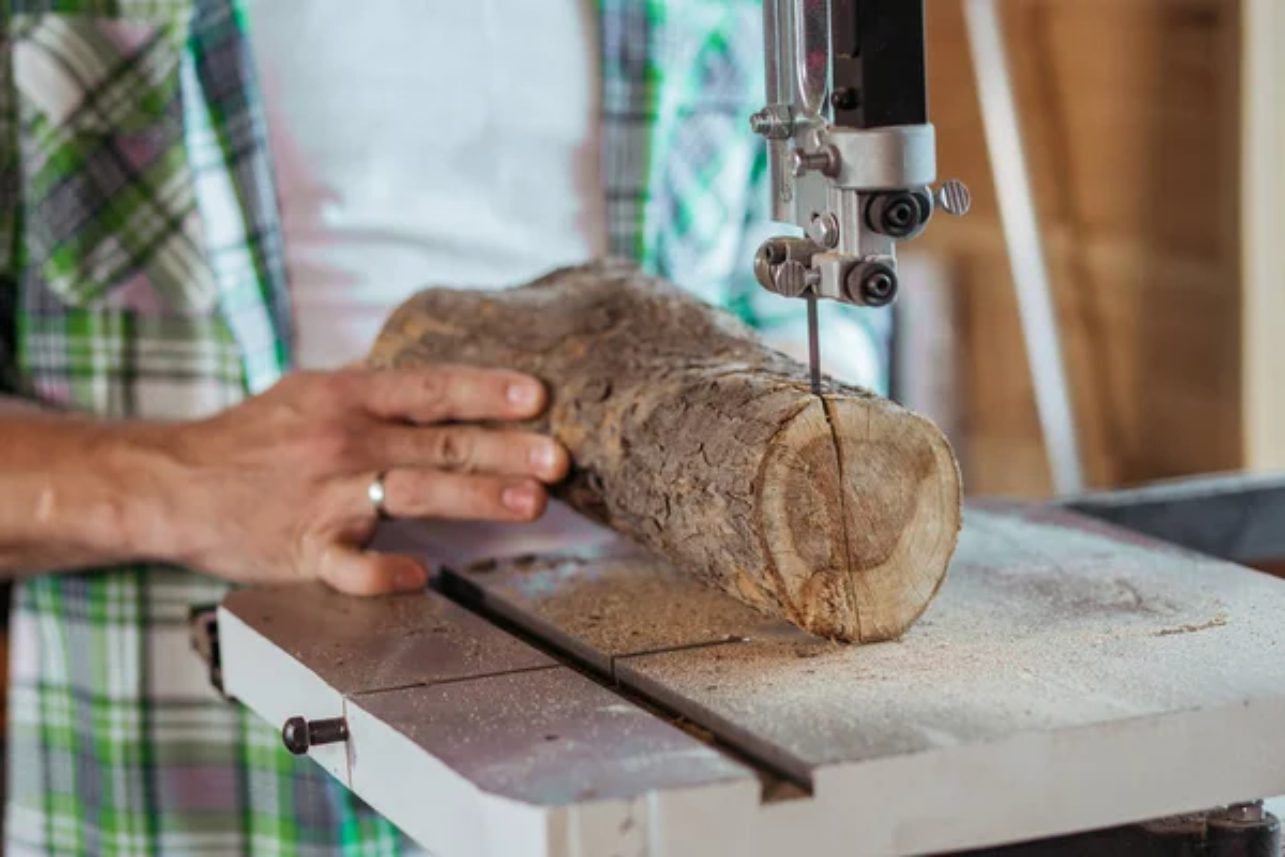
Depth to the spot at (x=829, y=258), please. (in cm) Digits only.
106.5

which is nearer, the wooden log or the spot at (x=121, y=159)
wooden log

Could you estimate how far the spot at (x=333, y=579) is from the camera in cm? Digits only.
124.8

What's the z-distance of the spot at (x=911, y=123) from the camera in cm? Digits only.
104.6

Measure the spot at (x=911, y=123) to the wooden log @ (x=712, y=442), straight line. (in cm) Digits only.
16.8

